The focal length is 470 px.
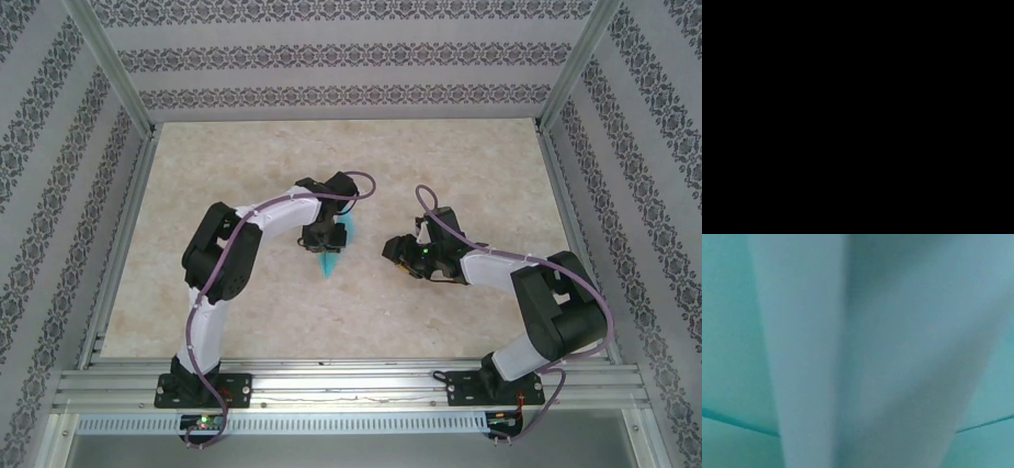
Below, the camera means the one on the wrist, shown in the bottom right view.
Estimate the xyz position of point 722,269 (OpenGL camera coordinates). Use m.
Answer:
(-0.020, 0.012, -0.070)

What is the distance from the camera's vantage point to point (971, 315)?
69mm

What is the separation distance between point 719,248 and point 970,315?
1.48 inches

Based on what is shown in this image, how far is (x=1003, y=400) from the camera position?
7.9 cm

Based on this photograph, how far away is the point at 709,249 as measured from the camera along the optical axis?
0.069 m

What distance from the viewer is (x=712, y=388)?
0.075 meters

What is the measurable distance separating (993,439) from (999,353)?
0.015 metres

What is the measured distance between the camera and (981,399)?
0.078 m

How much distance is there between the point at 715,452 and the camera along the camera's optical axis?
0.078 meters

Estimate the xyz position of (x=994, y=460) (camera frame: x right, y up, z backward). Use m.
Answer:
(0.024, -0.019, -0.082)

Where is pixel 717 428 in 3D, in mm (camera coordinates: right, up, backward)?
(-23, -13, -76)

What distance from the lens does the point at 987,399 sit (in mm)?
78

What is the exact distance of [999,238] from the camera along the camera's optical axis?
68 millimetres

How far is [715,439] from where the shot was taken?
0.077 m
